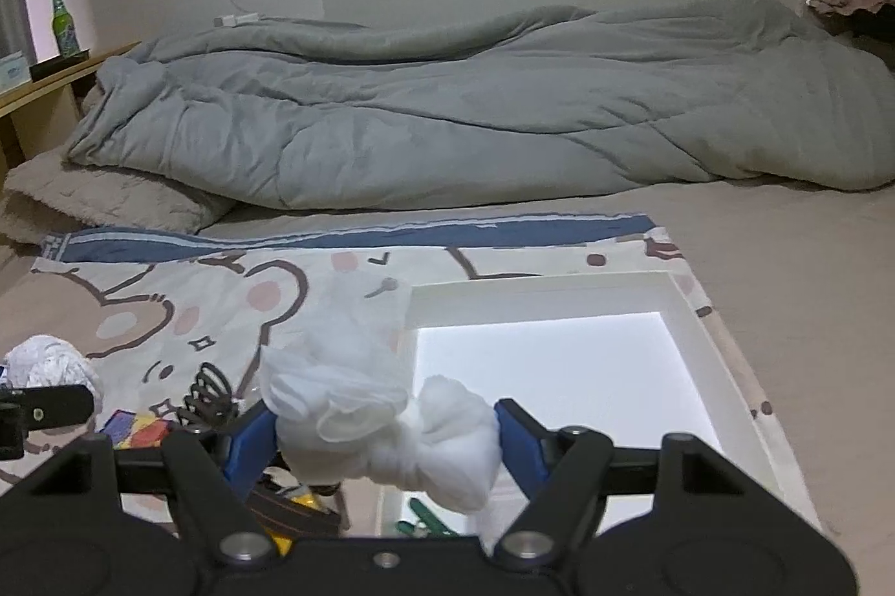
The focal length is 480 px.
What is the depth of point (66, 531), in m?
0.05
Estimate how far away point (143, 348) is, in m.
0.52
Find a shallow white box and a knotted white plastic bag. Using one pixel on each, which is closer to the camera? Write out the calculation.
Shallow white box: pixel (615, 354), depth: about 41.7 cm
Knotted white plastic bag: pixel (349, 421), depth: about 11.9 cm
Compare the depths: 11.9 < 41.7
Answer: knotted white plastic bag
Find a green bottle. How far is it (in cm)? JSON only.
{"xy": [62, 24], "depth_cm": 97.8}
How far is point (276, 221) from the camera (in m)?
0.78
